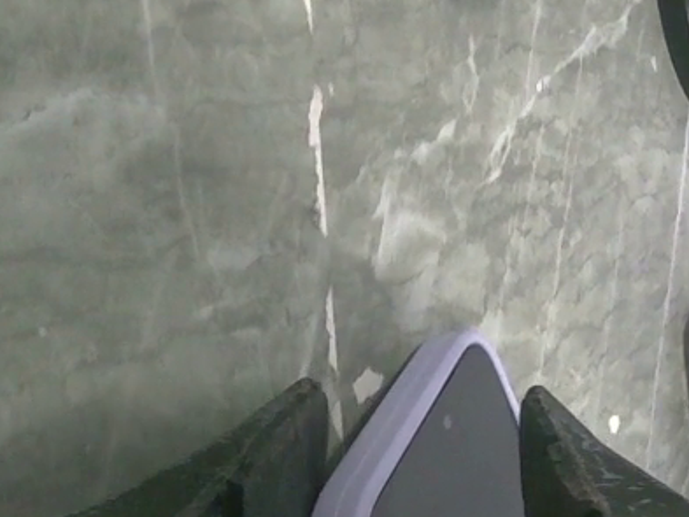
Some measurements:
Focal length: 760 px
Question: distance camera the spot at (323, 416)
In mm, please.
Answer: 146 mm from the camera.

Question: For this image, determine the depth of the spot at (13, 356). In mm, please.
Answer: Roughly 119 mm from the viewpoint.

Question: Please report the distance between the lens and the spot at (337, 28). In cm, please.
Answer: Depth: 16.5 cm.

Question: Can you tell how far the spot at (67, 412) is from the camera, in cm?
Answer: Roughly 12.3 cm.

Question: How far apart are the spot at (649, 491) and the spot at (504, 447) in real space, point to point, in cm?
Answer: Around 9.2 cm, point to point.

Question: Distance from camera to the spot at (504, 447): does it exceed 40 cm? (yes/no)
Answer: no

